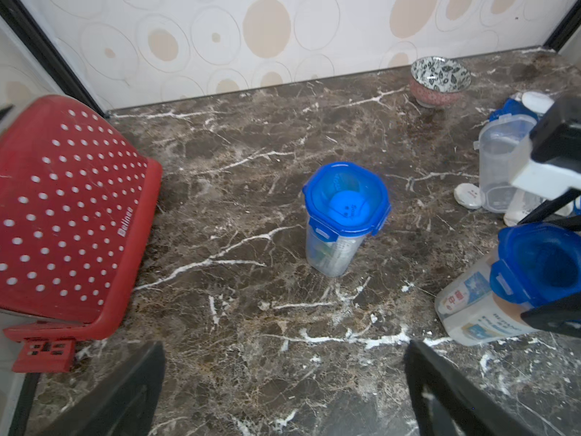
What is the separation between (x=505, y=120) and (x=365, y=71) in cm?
35.1

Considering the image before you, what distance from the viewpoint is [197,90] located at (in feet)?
1.951

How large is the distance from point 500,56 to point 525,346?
0.660 meters

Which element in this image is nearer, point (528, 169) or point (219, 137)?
point (528, 169)

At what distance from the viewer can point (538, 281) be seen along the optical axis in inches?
7.92

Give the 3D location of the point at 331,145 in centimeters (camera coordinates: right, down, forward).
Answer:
(8.1, -13.6, 49.2)

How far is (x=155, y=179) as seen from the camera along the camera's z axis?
411 millimetres

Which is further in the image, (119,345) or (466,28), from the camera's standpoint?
(466,28)

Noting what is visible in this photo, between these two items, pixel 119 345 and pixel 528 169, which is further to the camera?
pixel 119 345

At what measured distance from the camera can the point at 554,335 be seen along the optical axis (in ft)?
1.058

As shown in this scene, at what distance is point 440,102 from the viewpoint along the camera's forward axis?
498mm

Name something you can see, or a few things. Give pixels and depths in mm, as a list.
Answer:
- toiletry kit (466, 302): 276 mm

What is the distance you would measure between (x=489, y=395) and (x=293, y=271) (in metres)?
0.269

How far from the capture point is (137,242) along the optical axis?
35.3 cm

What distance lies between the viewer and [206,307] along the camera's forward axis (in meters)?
0.343

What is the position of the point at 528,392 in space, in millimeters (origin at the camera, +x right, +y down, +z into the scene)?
(279, 192, 294)

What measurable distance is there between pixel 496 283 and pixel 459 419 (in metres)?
0.199

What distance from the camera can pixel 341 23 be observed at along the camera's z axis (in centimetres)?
55.3
